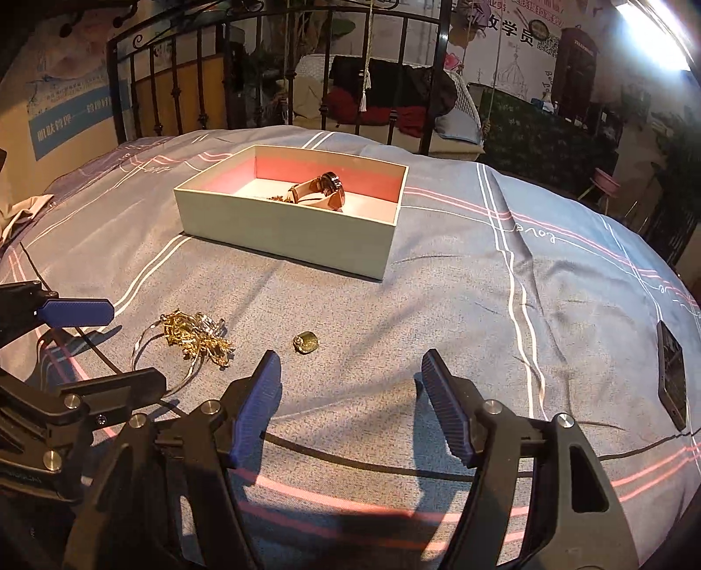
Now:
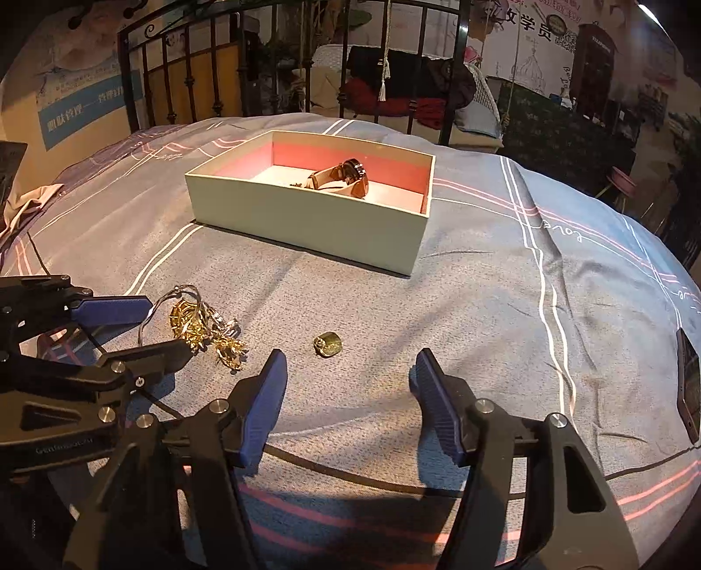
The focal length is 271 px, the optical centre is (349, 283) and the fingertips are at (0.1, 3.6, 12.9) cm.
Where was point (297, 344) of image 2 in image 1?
[278, 342]
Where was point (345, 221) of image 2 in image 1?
[321, 232]
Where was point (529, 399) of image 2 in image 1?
[495, 389]
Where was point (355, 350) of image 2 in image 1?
[330, 347]
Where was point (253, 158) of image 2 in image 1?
[237, 172]
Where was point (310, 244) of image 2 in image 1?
[290, 253]
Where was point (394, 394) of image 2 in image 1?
[366, 384]
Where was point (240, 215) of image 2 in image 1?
[226, 228]
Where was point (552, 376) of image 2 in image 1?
[519, 369]
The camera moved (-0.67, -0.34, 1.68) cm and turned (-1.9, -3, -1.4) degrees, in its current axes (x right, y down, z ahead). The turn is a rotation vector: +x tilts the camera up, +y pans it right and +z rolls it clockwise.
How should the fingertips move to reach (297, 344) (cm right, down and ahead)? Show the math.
Same point in image 1: (278, 342)
Lens distortion: too large to triangulate
Depth ≈ 13.9 cm
Right of the camera ≈ -2.8 cm
Down from the camera ≈ 3.2 cm
Offset = (right, down, depth) − fingertips = (-2.8, 3.2, 13.9) − (0.1, 3.6, 12.9) = (-2.9, -0.4, 1.0) cm
Would the fingertips close on that exact spot? maybe
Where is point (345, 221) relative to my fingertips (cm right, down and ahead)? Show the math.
Same point in image 1: (321, 232)
Lens distortion: small
Without the rotation = (321, 232) rotated by (1.9, 3, 1.4) degrees = (337, 222)
Disparity in x = 337 − 345 = -8 px, too small to triangulate
Depth ≈ 17.1 cm
Right of the camera = (x − centre x) × depth / focal length = (345 − 349) × 17.1 / 271 = -0.3 cm
Down from the camera = (y − centre y) × depth / focal length = (221 − 283) × 17.1 / 271 = -3.9 cm
Offset = (right, down, depth) − fingertips = (-0.3, -3.9, 17.1) − (0.1, 3.6, 12.9) = (-0.4, -7.5, 4.2) cm
Would the fingertips close on that exact spot? no
